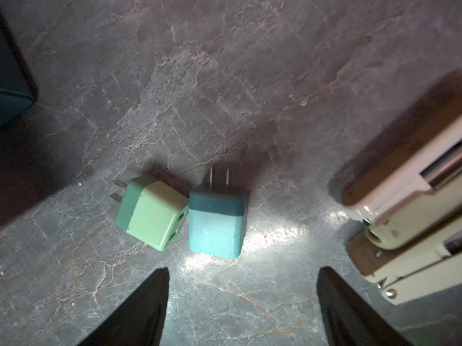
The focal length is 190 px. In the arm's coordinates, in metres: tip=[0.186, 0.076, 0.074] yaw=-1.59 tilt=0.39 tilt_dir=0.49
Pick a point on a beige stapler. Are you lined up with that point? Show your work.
Beige stapler: at (435, 203)
Spot straight below the gripper: (257, 224)
Gap right in the image ~ 0.104 m
Gap up in the image ~ 0.032 m
Image right, in the arm's axes = (cos(yaw), sin(yaw)) = (cos(-1.59), sin(-1.59)) = (-0.019, -1.000)
Image up, in the arm's axes = (-sin(yaw), cos(yaw)) = (1.000, -0.019)
Move = gap right * image right + gap up * image up = 0.104 * (-0.019, -1.000) + 0.032 * (1.000, -0.019) = (0.030, -0.105) m
New position = tip + move = (0.186, 0.076) + (0.030, -0.105) = (0.216, -0.029) m
Length of the move = sqrt(0.030**2 + (-0.105)**2) = 0.109 m
Lined up (within 0.02 m)? 0.109 >= 0.02, so no
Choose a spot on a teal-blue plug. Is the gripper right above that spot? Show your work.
Teal-blue plug: at (217, 203)
Spot straight below the gripper: (257, 224)
Gap right in the image ~ -0.025 m
Gap up in the image ~ 0.024 m
Image right, in the arm's axes = (cos(yaw), sin(yaw)) = (cos(-1.59), sin(-1.59)) = (-0.019, -1.000)
Image up, in the arm's axes = (-sin(yaw), cos(yaw)) = (1.000, -0.019)
Move = gap right * image right + gap up * image up = -0.025 * (-0.019, -1.000) + 0.024 * (1.000, -0.019) = (0.024, 0.025) m
New position = tip + move = (0.186, 0.076) + (0.024, 0.025) = (0.210, 0.101) m
Length of the move = sqrt(0.024**2 + 0.025**2) = 0.035 m
Lined up (within 0.02 m)? 0.035 >= 0.02, so no
